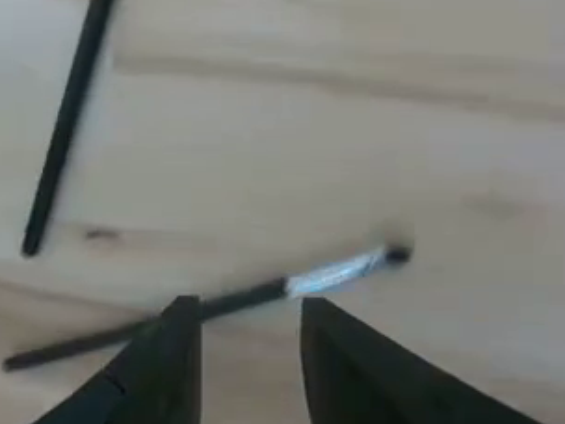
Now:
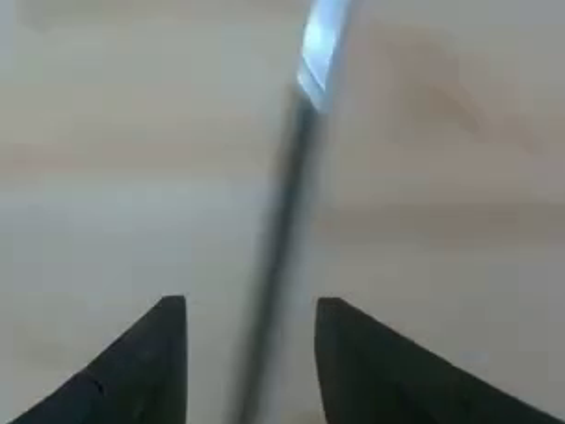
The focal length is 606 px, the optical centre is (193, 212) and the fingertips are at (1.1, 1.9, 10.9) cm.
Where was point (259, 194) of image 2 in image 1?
[76, 17]
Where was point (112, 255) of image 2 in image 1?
out of view
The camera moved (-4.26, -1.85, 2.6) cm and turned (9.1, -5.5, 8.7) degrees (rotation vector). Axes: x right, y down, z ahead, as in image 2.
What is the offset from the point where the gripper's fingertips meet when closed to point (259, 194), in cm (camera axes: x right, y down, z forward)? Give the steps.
Same point in image 1: (76, 17)
Lens distortion: small
Corrected for the turn = (76, 17) rotated by (-9.1, 5.5, -8.7) degrees = (119, 135)
Parallax in x = 119 - 259 = -140 px
Pixels from centre = 119 - 193 = -74 px
Depth = (focal length × move right - pixels from centre × move ahead) / parallax = (606 × (-4.26) - (-74) × 2.6) / (-140) = (-2581.56 - (-192.4)) / (-140) = -2389.16 / (-140) = 17.1 cm
Right of the camera = (x - centre x) × depth / focal length = (259 - 193) × 17.1 / 606 = 1.9 cm
Down from the camera = (y - centre y) × depth / focal length = (194 - 212) × 17.1 / 606 = -0.5 cm
Offset = (right, down, depth) - fingertips = (1.9, -0.5, 17.1) - (1.1, 1.9, 10.9) = (0.8, -2.4, 6.2) cm
Between the fingers? no
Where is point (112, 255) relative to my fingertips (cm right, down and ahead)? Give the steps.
Same point in image 1: out of view, so can't triangulate
Estimated depth ≈ 18.0 cm
Right of the camera = (x - centre x) × depth / focal length = (112 - 193) × 18.0 / 606 = -2.4 cm
Down from the camera = (y - centre y) × depth / focal length = (255 - 212) × 18.0 / 606 = 1.3 cm
Offset = (right, down, depth) - fingertips = (-2.4, 1.3, 18.0) - (1.1, 1.9, 10.9) = (-3.5, -0.6, 7.1) cm
Between the fingers? no
